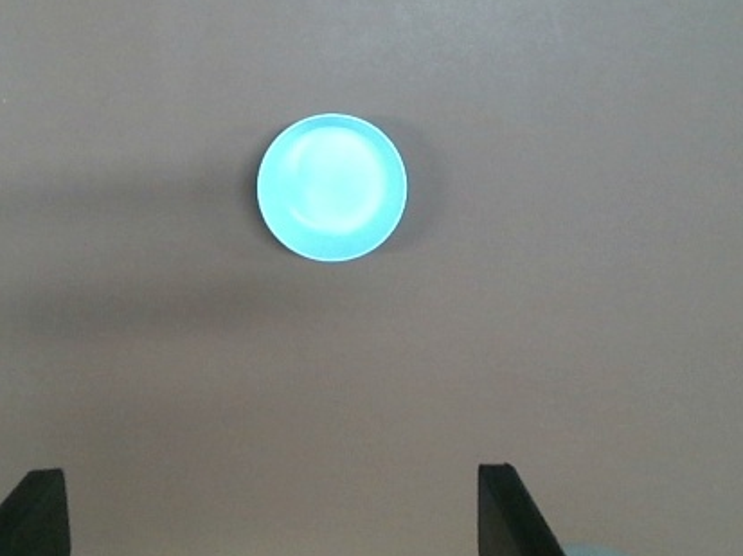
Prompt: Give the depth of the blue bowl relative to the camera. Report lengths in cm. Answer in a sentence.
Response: The blue bowl sits 59.8 cm from the camera.

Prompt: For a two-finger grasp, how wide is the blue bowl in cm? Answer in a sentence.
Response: Side to side, the width of the blue bowl is about 12.2 cm.

